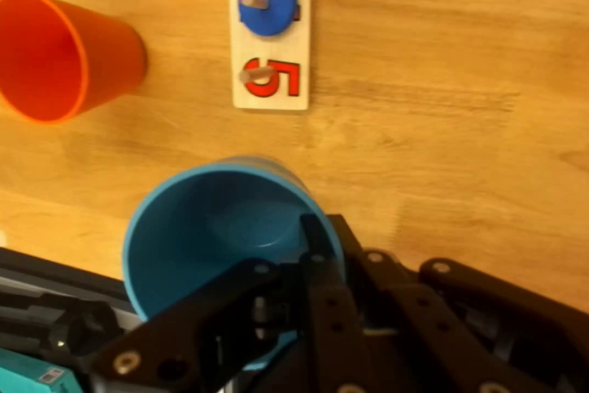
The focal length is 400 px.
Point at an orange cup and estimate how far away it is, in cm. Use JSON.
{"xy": [64, 52], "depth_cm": 31.1}
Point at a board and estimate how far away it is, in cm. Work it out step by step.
Location: (277, 91)
Edge pixels: (231, 55), (310, 55)
Apparent span = 310 - 231 = 79 px
Actual span ≈ 5.5 cm
Depth = focal length * actual span / apparent span = 400 * 5.5 / 79 = 27.8 cm
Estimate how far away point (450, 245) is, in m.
0.293
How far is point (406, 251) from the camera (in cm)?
30.5
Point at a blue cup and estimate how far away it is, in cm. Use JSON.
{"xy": [217, 217], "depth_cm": 20.2}
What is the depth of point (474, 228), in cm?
28.4
